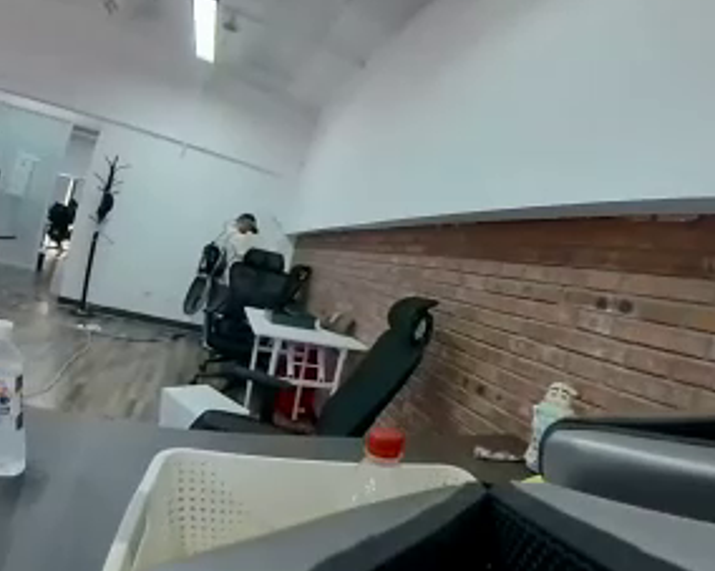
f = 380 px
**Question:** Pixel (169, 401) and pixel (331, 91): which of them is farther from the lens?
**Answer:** pixel (331, 91)

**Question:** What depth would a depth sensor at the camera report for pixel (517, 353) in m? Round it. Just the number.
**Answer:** 1.1

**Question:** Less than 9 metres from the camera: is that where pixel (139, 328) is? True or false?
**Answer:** true

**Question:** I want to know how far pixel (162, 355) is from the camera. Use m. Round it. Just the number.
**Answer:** 3.6

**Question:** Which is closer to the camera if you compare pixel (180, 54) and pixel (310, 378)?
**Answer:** pixel (310, 378)

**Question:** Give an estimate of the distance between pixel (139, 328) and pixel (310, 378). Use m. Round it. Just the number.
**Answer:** 3.0

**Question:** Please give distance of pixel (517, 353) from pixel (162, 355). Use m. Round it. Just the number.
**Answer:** 3.4

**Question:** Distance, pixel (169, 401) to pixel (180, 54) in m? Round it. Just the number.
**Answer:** 4.3

